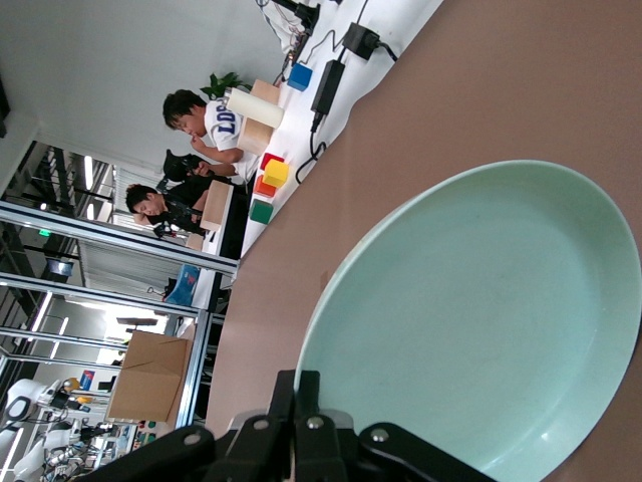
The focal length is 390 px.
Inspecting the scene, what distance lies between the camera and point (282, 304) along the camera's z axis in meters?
0.720

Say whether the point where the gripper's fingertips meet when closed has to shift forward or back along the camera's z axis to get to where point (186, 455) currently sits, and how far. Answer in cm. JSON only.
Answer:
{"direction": "back", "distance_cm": 6.2}

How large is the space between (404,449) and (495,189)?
3.98 inches

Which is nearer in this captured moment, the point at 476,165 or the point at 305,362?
the point at 305,362

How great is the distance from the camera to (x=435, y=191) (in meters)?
0.140

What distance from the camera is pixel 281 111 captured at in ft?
4.187

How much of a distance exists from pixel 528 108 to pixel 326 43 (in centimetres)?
81.7

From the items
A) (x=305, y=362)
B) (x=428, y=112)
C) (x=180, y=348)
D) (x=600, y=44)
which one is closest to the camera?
(x=305, y=362)

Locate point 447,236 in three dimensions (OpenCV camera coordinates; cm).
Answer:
(5.0, -0.4, 15.6)

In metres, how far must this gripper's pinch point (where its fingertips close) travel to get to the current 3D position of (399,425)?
0.051

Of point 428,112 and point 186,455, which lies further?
point 428,112

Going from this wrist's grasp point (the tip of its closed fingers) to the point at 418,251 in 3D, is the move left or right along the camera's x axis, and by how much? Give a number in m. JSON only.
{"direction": "right", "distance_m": 0.048}

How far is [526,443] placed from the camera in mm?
202

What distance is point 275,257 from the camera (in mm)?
845

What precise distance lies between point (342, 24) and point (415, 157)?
0.632 m

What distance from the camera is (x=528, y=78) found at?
31.4cm

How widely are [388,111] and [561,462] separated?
445 millimetres

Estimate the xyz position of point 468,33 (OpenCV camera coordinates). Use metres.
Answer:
(0.152, -0.222, 0.405)

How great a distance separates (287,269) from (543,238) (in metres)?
0.608

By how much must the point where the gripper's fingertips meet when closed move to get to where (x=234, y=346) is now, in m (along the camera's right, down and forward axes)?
(-0.215, 0.192, 0.808)

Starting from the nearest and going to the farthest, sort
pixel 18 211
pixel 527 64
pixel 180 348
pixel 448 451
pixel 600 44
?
pixel 448 451 → pixel 600 44 → pixel 527 64 → pixel 18 211 → pixel 180 348

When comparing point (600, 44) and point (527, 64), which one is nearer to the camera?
point (600, 44)

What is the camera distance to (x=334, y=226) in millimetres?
597

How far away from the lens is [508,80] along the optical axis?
0.334m

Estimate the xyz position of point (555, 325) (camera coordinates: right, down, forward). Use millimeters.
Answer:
(112, 39, 187)

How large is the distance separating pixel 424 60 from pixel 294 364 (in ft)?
1.505

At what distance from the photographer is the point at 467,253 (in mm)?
162
